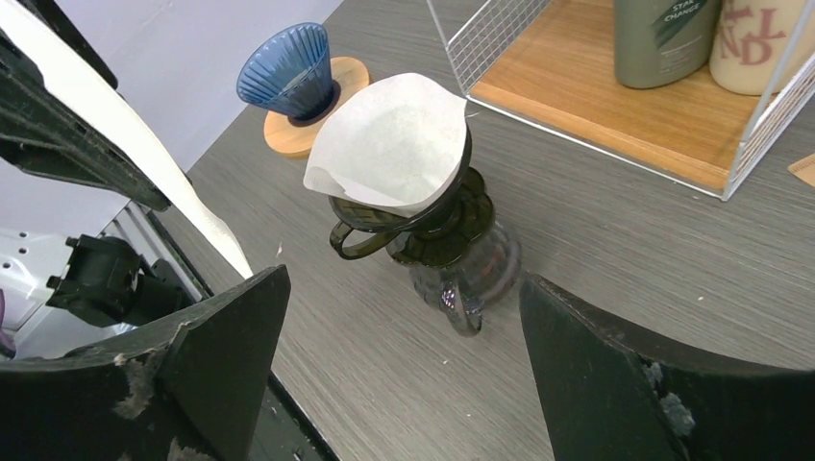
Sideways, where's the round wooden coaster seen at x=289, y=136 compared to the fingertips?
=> Left 11.0 centimetres
